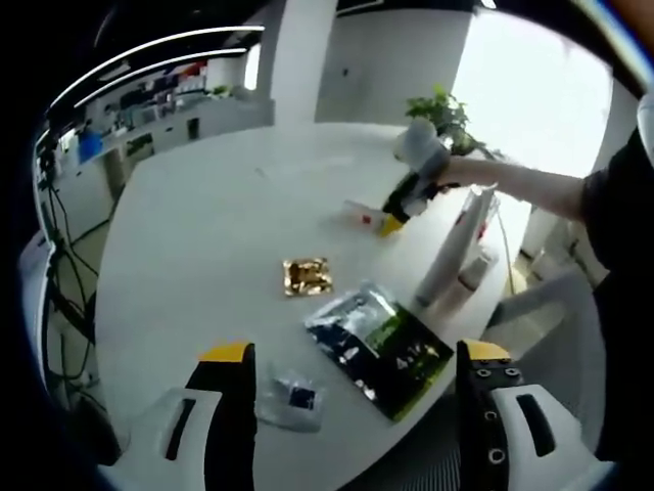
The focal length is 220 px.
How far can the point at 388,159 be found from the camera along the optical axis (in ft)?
2.415

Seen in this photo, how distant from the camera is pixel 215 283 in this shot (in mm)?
254

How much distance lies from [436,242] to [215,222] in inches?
16.61

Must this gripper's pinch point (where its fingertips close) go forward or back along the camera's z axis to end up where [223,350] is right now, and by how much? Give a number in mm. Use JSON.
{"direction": "back", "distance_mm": 38}

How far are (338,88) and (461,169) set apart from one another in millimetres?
3062

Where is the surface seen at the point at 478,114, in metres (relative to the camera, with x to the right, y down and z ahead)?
(1.380, -1.445, 1.624)

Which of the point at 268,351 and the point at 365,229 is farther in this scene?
the point at 365,229

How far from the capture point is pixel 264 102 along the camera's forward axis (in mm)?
926

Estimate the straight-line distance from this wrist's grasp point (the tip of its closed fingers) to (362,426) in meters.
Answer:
0.127

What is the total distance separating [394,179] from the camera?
1.942 ft

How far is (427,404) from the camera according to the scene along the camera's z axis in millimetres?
182

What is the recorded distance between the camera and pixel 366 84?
223.1 centimetres

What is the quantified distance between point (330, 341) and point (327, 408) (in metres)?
0.078

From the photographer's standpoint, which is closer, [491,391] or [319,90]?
[491,391]

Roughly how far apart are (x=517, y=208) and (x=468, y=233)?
83.8 cm

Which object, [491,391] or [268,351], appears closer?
[491,391]

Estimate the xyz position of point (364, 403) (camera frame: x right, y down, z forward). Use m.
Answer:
(0.017, 0.154, 0.181)

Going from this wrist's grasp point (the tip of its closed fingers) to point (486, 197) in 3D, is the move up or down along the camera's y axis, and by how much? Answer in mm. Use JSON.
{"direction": "up", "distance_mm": 97}

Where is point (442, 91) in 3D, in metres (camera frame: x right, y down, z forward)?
(0.487, -0.814, 0.800)

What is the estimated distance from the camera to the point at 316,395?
181 mm

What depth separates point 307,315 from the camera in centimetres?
24.9

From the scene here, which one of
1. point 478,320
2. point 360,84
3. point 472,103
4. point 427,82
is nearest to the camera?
point 478,320

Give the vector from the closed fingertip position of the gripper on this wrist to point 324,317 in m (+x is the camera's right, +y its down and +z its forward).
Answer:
(-0.025, 0.028, 0.124)

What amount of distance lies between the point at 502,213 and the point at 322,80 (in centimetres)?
303.1

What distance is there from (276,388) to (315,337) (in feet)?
0.243

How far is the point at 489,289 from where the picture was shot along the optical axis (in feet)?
1.060

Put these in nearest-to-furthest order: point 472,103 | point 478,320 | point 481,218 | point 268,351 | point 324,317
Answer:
point 481,218, point 268,351, point 324,317, point 478,320, point 472,103
